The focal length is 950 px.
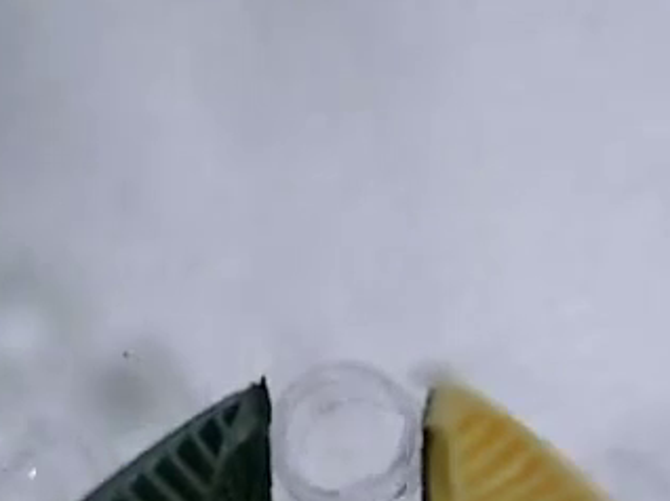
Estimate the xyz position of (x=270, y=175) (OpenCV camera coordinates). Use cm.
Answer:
(-1.4, -1.6, 20.1)

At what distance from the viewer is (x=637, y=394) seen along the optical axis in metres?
0.229

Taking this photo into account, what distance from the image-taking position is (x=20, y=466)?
8.00 inches

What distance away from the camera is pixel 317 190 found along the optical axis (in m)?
0.204

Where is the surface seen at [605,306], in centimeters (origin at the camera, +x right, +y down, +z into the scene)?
(6.3, 1.3, 22.2)

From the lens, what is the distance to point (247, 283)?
0.205 metres

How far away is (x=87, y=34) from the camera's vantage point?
18.8 centimetres

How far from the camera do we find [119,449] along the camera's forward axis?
0.678 feet

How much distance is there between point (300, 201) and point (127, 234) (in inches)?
1.45

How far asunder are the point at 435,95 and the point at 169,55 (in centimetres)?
5.7

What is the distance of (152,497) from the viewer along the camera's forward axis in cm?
10.8

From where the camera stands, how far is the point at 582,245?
21.8cm

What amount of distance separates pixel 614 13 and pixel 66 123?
11.9 cm

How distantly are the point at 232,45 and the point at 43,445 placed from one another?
0.307 feet
